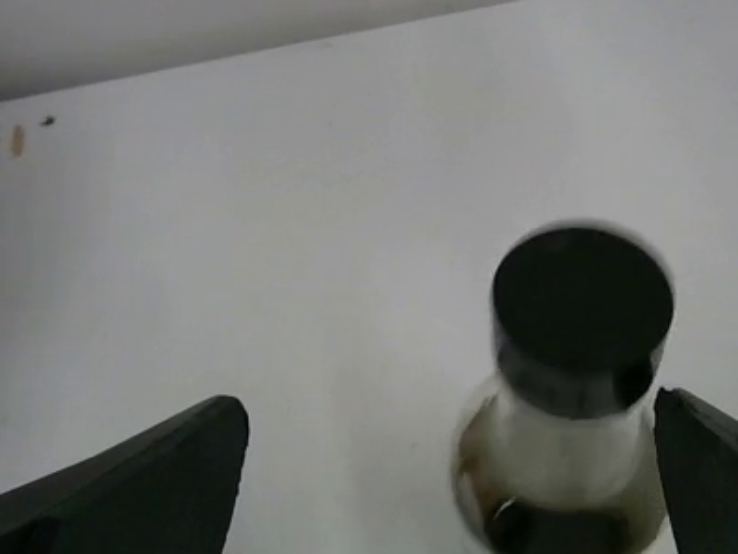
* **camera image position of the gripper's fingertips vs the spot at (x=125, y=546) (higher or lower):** Higher
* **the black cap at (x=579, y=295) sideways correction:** Right 1 in
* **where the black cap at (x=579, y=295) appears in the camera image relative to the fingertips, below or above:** Above
